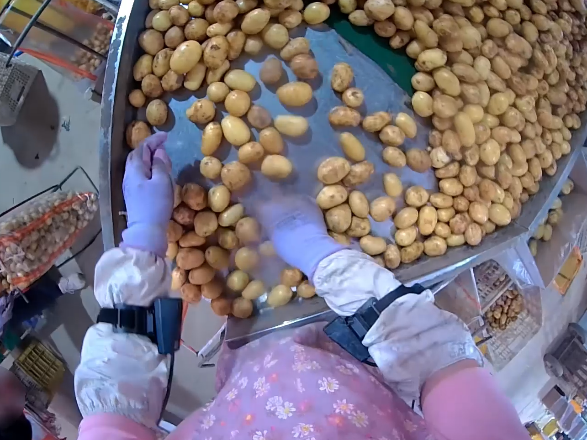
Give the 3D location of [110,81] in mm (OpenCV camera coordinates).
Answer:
(-277, -226, 327)

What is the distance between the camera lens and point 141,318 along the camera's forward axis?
0.278 metres

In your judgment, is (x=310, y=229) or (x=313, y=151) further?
(x=313, y=151)

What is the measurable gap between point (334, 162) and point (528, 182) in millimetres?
453

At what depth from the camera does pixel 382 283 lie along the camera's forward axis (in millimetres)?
327

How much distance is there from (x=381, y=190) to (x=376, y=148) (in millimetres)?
76

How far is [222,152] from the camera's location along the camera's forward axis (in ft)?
1.456

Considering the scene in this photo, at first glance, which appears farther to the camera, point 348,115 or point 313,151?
point 313,151

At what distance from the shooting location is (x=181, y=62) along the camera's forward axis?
0.350 m

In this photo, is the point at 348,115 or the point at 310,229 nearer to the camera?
the point at 310,229

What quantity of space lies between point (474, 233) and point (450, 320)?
10.36 inches

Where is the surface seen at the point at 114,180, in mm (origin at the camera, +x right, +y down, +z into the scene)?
(-282, -72, 379)

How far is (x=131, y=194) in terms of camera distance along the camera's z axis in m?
0.311

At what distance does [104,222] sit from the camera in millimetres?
385

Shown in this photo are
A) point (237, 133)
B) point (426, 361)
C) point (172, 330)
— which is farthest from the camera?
point (237, 133)

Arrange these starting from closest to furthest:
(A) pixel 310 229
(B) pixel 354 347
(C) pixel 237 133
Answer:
1. (B) pixel 354 347
2. (A) pixel 310 229
3. (C) pixel 237 133

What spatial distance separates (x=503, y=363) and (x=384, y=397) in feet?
4.180

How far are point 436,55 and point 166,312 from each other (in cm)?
54.5

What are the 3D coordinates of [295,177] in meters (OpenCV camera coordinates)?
(0.003, -0.072, 0.470)

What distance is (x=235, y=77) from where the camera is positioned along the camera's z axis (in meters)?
0.397

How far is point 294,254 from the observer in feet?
1.234

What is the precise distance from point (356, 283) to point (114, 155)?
15.81 inches

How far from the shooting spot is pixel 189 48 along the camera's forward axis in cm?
34.4
